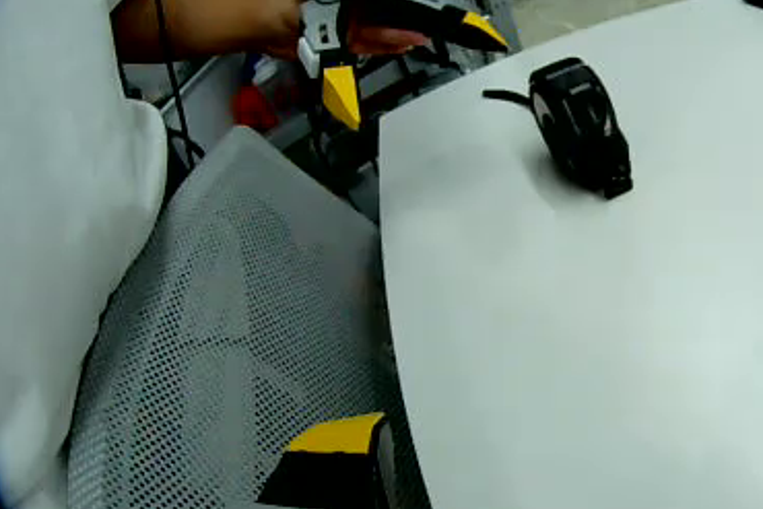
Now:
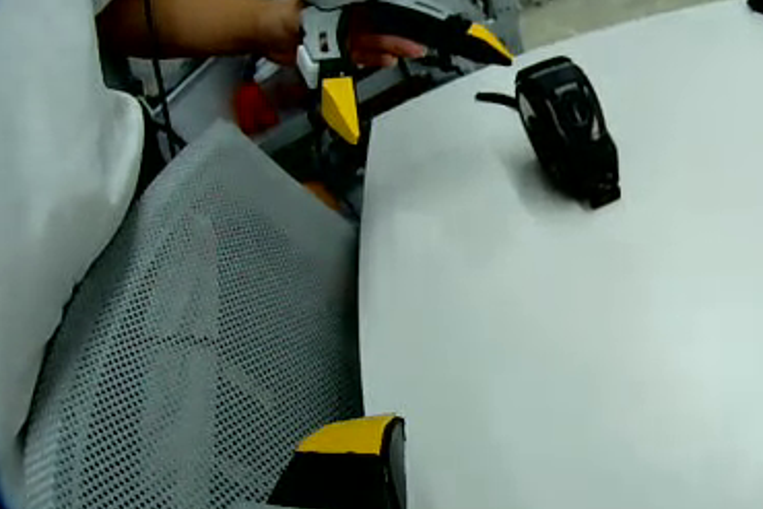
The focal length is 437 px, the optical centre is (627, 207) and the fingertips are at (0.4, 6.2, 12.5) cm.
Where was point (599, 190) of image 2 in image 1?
[612, 182]
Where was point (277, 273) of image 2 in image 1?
[302, 272]
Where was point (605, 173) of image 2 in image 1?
[617, 166]
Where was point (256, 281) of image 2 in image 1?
[283, 281]
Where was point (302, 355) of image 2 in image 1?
[332, 351]
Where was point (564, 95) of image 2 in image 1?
[578, 95]
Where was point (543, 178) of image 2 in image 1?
[556, 171]
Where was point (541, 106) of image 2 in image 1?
[557, 105]
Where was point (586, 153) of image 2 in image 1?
[599, 148]
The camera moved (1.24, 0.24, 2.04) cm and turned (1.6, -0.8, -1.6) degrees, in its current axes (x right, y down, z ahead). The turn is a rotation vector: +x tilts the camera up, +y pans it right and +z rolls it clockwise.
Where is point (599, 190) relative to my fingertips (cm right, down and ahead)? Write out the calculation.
Match in image 1: (612, 182)
Lens distortion: small
With the camera's turn undone = (612, 182) rotated by (-1.6, 0.8, 1.6) degrees = (619, 194)
Disparity in x = 619 - 599 = 20 px
Pixels from centre = 619 - 627 = -8 px
Depth = (focal length * move right - pixels from centre * move ahead) / disparity = (437 * 1.24 - (-8) * 2.04) / 20 = (541.88 - (-16.32)) / 20 = 558.2 / 20 = 27.9 cm
Right of the camera = (x - centre x) * depth / focal length = (599 - 627) * 27.9 / 437 = -1.8 cm
Down from the camera = (y - centre y) * depth / focal length = (190 - 207) * 27.9 / 437 = -1.1 cm
Offset = (right, down, depth) - fingertips = (-1.8, -1.1, 27.9) - (0.4, 6.2, 12.5) = (-2.2, -7.3, 15.4) cm
Between the fingers? no
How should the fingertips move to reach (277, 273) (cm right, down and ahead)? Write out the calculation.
Match in image 1: (302, 272)
Lens distortion: too large to triangulate
Depth ≈ 22.6 cm
Right of the camera ≈ -23.9 cm
Down from the camera ≈ 4.5 cm
Offset = (right, down, depth) - fingertips = (-23.9, 4.5, 22.6) - (0.4, 6.2, 12.5) = (-24.3, -1.7, 10.1) cm
Between the fingers? no
